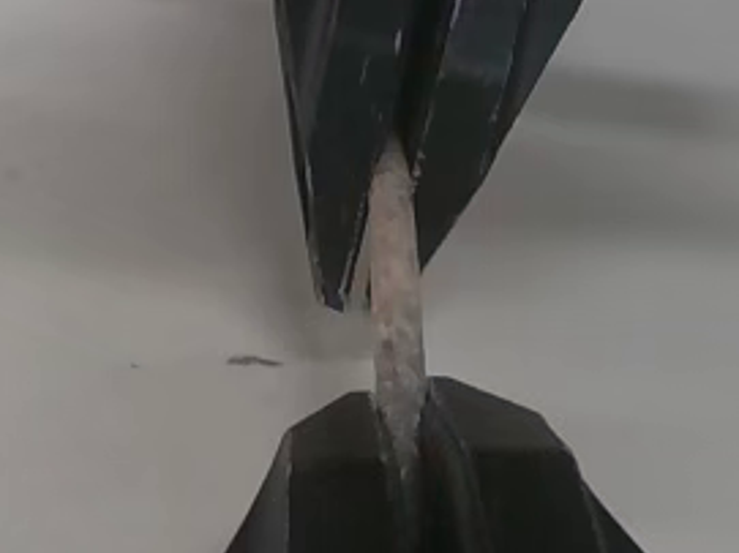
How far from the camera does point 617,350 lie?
5.29 inches

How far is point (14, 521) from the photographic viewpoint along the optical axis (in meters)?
0.107

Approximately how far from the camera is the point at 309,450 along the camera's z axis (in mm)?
78

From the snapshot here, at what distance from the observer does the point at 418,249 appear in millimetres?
111

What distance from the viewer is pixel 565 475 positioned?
0.075m

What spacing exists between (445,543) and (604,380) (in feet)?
0.202

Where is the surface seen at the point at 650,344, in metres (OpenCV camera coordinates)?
(0.035, 0.009, 0.137)

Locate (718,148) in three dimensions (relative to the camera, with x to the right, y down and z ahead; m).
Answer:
(0.053, -0.020, 0.169)

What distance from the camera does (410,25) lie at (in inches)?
4.44

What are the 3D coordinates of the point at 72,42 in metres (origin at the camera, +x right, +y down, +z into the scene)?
(-0.043, -0.034, 0.156)

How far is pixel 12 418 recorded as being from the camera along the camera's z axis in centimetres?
11.5

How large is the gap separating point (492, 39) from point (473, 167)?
13mm

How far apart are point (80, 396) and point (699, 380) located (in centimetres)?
7.5

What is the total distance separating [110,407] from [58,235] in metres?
0.026

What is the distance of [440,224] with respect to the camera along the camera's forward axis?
0.388ft

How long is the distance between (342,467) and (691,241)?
9.2 cm

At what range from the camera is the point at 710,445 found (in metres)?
0.129

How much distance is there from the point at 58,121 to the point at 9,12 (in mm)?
25
